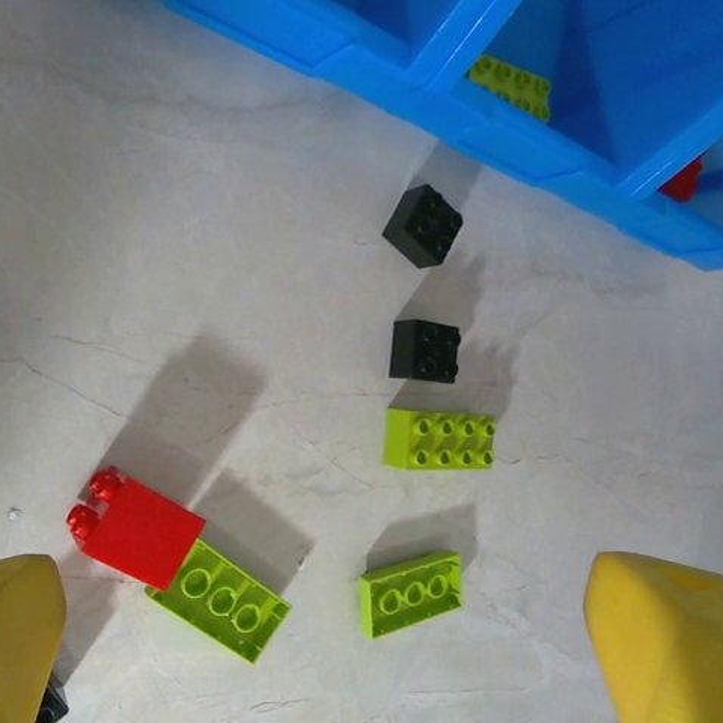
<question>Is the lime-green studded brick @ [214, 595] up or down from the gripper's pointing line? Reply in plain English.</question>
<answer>To aim directly at the lime-green studded brick @ [214, 595], the end effector must shift, in its own frame, down.</answer>
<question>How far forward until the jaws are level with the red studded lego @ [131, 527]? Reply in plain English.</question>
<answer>Ignoring sideways offset, the red studded lego @ [131, 527] is ahead of the fingertips along the gripper's axis by 4.2 in.</answer>
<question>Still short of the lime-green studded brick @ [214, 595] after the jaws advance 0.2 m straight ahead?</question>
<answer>no</answer>
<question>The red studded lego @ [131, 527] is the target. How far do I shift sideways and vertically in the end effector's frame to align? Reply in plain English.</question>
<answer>To center the red studded lego @ [131, 527] on the tool axis, the gripper moves 2.8 in left and 3.3 in down.</answer>
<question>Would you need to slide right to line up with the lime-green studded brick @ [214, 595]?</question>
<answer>no</answer>
